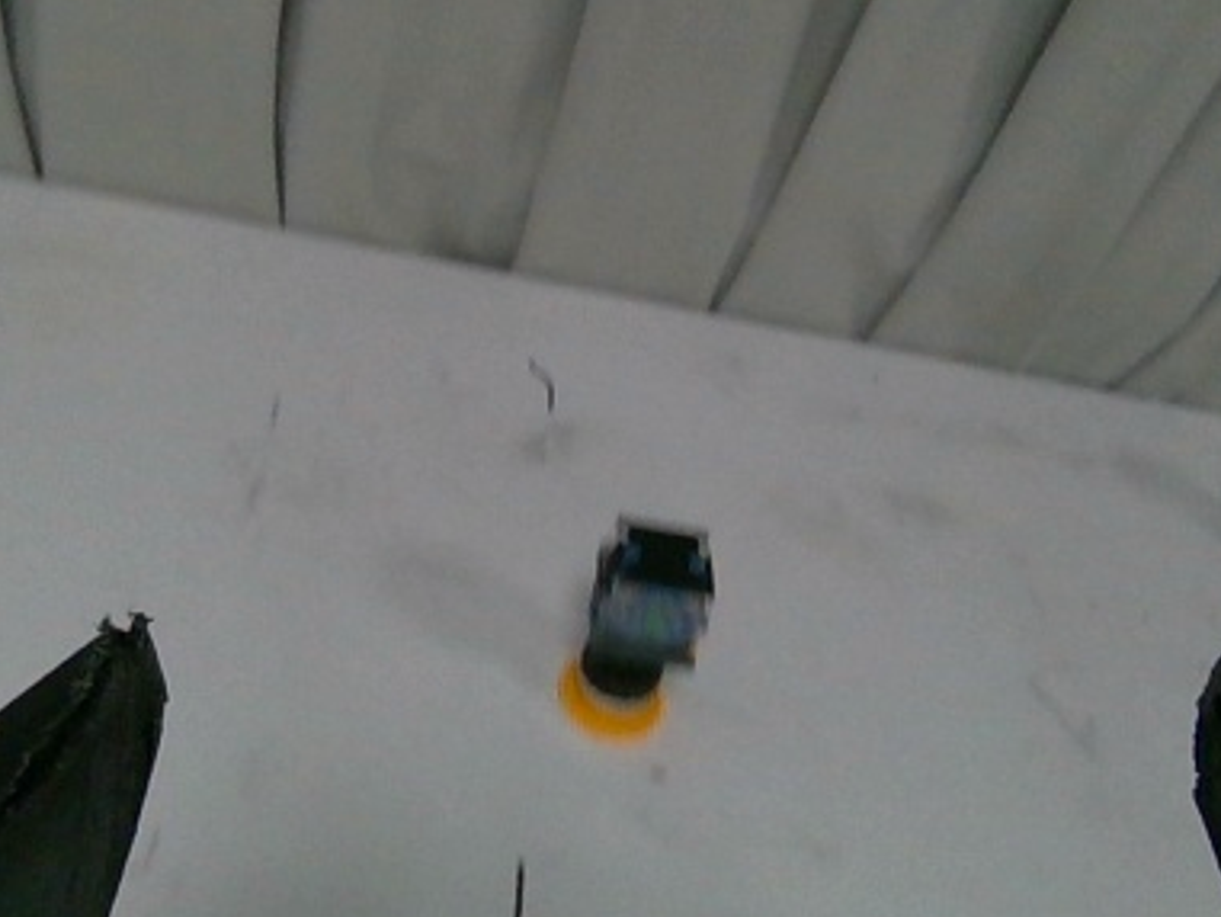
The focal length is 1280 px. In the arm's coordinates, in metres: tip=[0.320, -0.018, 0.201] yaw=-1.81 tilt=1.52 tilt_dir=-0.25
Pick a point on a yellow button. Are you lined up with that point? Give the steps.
Yellow button: at (639, 617)
Spot straight below the gripper: below the image
Gap right in the image ≈ 0.068 m
Gap up in the image ≈ 0.229 m
Image right, in the arm's axes = (cos(yaw), sin(yaw)) = (cos(-1.81), sin(-1.81)) = (-0.237, -0.972)
Image up, in the arm's axes = (-sin(yaw), cos(yaw)) = (0.972, -0.237)
Move = gap right · image right + gap up · image up = 0.068 · (-0.237, -0.972) + 0.229 · (0.972, -0.237) = (0.206, -0.120) m
Goal = tip + move = (0.320, -0.018) + (0.206, -0.120) = (0.526, -0.138) m
Length of the move = √(0.206² + (-0.120)²) = 0.238 m
Lined up (within 0.02 m)? 0.238 ≥ 0.02, so no
